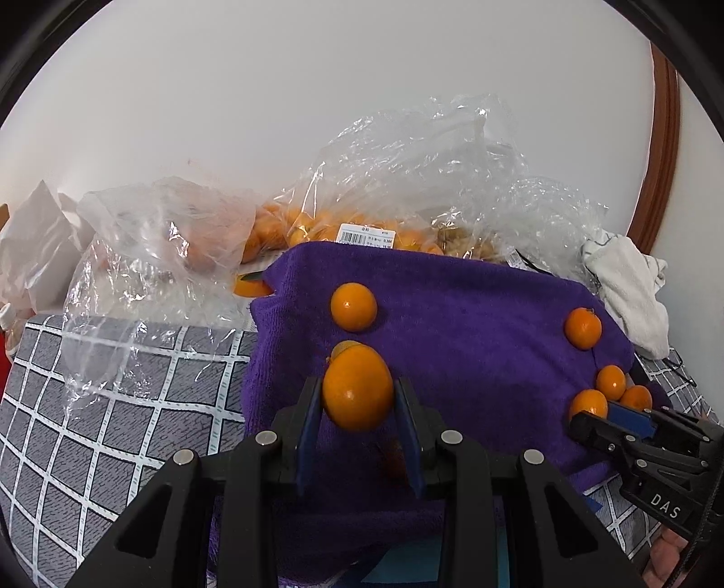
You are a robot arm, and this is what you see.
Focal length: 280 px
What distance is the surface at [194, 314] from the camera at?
approx. 183 mm
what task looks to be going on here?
Looks like picking up or moving orange fruits with a gripper.
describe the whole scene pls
A black gripper is holding an orange fruit over a purple towel, with a few more orange fruits lying on the towel. Behind it are clear plastic bags, some with more orange fruit inside, against a plain white wall. A grey cloth with a white grid pattern is on the left, and another black gripper-like device marked DAS is at the right edge.
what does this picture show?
A wrist or gripper camera view of black jaws holding an orange fruit above a purple towel, with more fruit and clear plastic bags around.
